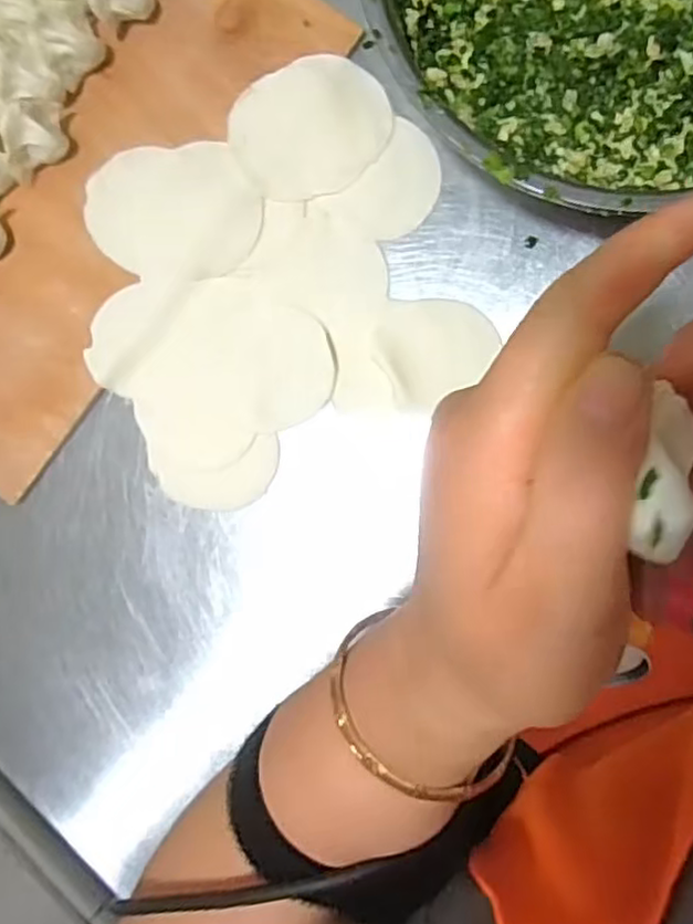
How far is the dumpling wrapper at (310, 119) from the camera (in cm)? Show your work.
Opposite edges: (227, 128), (394, 128)
Actual size ~ 9.9 cm
Size in pixels = 394 - 227 = 167 px
Focal length ~ 710 px
Depth = focal length * actual size / size in pixels = 710 * 9.9 / 167 = 42.1 cm
